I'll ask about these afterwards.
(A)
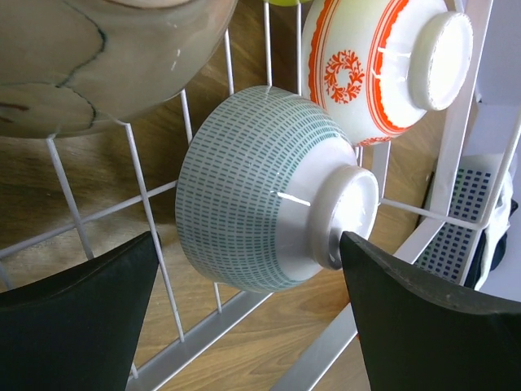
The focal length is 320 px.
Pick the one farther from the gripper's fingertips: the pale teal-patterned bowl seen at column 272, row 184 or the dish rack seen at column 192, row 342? the dish rack
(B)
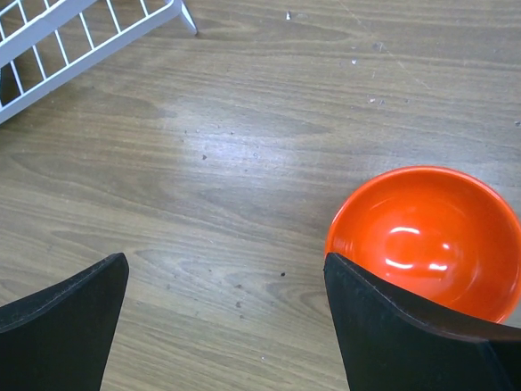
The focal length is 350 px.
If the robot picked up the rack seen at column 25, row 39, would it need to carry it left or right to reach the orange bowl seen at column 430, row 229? right
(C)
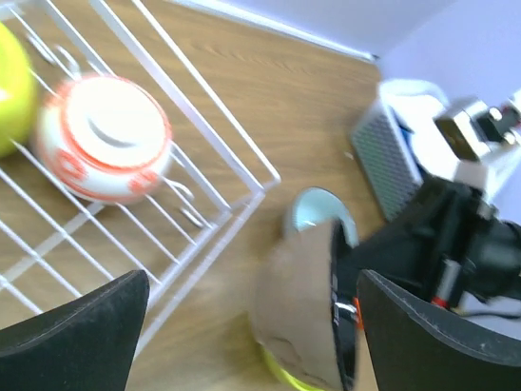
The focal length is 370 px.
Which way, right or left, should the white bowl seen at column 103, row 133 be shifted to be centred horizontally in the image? right
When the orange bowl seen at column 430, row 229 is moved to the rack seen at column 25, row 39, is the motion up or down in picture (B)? up
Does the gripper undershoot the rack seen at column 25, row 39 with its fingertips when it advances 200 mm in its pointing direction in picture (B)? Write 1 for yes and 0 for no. 0
